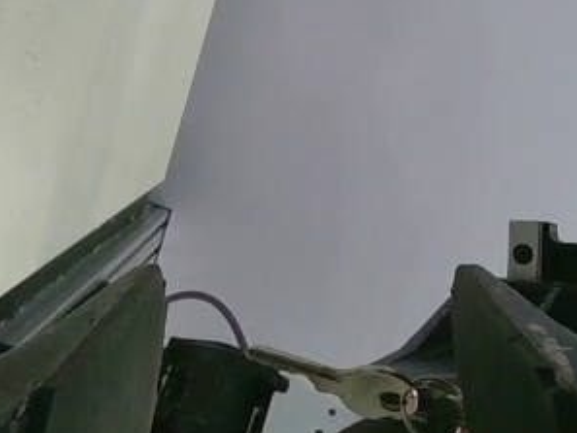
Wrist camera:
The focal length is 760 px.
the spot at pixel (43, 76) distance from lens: 35.7 cm
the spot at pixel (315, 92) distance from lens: 77.1 cm
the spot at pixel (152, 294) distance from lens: 13.5 cm
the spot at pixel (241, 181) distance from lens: 80.1 cm
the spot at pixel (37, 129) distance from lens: 37.1 cm
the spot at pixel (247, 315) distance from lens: 83.5 cm
